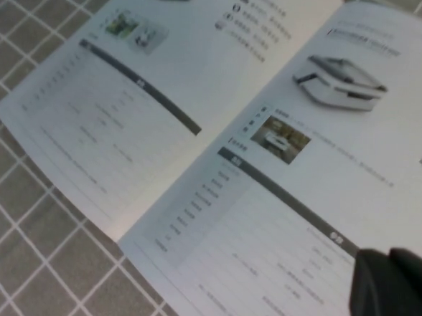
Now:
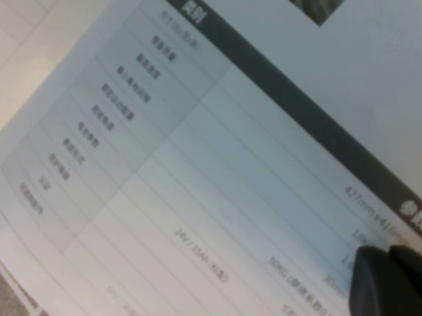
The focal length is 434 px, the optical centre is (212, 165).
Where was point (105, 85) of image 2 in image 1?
[196, 192]
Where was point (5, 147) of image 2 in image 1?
[143, 224]
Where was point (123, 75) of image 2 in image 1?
[205, 188]
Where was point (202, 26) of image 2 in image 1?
[240, 166]
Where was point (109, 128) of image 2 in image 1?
[199, 210]
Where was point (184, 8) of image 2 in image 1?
[232, 159]
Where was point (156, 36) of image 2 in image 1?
[219, 171]
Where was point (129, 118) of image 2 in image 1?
[209, 205]
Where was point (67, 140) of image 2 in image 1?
[178, 217]
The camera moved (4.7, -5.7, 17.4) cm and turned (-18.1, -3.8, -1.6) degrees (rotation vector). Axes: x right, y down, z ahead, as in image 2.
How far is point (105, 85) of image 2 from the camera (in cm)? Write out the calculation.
In image 1: (196, 192)
Lens distortion: small
Corrected for the turn = (196, 192) rotated by (18.1, 3.8, 1.6) degrees = (226, 52)
Parallax in x = 226 - 105 = 121 px
Pixels from centre = 226 - 212 = 14 px
Depth = (focal length * move right - pixels from centre * move ahead) / parallax = (434 * 4.7 - 14 * 17.4) / 121 = (2039.8 - 243.6) / 121 = 1796.2 / 121 = 14.8 cm
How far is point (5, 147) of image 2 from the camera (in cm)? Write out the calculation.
In image 1: (143, 224)
Lens distortion: small
Corrected for the turn = (143, 224) rotated by (18.1, 3.8, 1.6) degrees = (172, 84)
Parallax in x = 172 - 5 = 167 px
Pixels from centre = 172 - 212 = -40 px
Depth = (focal length * move right - pixels from centre * move ahead) / parallax = (434 * 4.7 - (-40) * 17.4) / 167 = (2039.8 - (-696)) / 167 = 2735.8 / 167 = 16.4 cm
